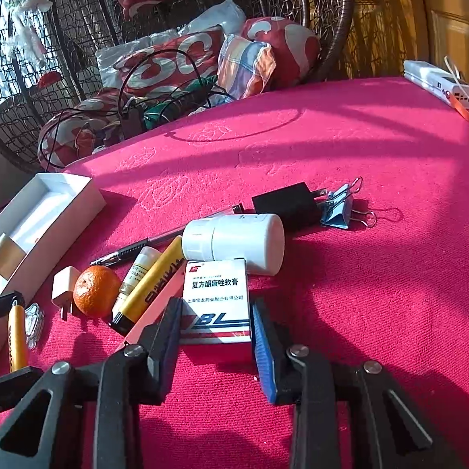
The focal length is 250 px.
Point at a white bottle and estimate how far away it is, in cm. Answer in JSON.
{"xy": [234, 243], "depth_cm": 13.2}
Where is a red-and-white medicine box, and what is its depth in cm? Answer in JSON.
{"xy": [216, 301], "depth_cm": 11.3}
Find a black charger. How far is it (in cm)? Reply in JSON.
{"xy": [287, 206], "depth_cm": 15.6}
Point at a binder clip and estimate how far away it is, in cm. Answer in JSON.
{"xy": [339, 208], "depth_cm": 14.7}
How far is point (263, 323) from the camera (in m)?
0.095
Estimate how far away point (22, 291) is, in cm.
19.7
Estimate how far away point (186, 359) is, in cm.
13.1
